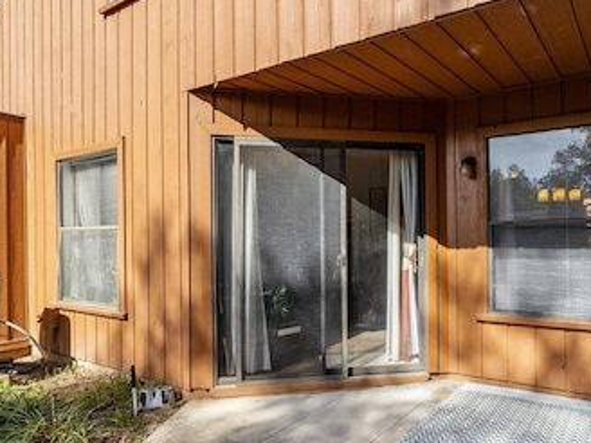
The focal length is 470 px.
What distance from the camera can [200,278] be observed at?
3718mm

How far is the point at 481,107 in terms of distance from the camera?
3531 mm

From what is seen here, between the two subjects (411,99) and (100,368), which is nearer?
(411,99)

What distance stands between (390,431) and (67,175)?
3939mm

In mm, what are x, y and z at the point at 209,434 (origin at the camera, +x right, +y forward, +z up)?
(-509, 3002, -1346)

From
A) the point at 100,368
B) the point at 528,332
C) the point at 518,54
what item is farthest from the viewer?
the point at 100,368

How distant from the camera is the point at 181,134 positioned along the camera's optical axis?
12.5ft

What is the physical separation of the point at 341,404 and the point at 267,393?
619 millimetres

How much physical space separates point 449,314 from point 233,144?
2.20 m

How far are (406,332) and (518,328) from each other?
2.94 ft

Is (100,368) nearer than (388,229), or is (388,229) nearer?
(388,229)

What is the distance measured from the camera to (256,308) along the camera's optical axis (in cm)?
371

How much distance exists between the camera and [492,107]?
3.47 meters

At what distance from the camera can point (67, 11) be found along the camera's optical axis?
506 cm

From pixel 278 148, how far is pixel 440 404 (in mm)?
2276

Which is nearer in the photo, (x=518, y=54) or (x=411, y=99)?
(x=518, y=54)

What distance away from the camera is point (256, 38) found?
10.6 feet

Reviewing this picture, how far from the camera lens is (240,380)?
3653mm

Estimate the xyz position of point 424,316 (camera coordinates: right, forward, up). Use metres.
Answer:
(1.08, 3.70, -0.78)

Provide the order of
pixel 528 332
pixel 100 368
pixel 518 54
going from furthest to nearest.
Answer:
1. pixel 100 368
2. pixel 528 332
3. pixel 518 54

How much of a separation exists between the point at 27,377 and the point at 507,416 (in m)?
4.12

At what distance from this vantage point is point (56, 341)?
5.03 m

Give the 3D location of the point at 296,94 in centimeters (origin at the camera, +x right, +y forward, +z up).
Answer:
(4, 371, 99)
